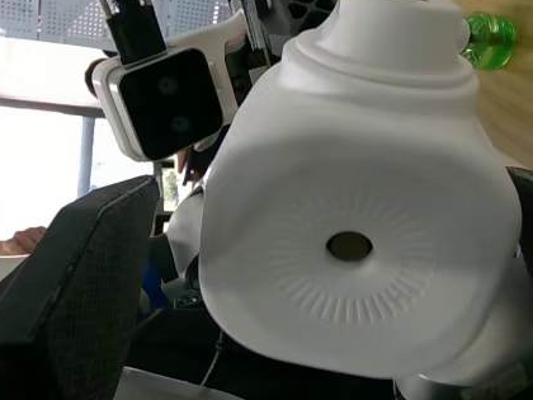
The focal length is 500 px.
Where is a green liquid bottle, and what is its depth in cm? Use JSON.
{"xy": [494, 34], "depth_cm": 37.6}
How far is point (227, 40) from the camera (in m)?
0.221
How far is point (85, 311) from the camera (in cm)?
6.9
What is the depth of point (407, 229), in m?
0.087
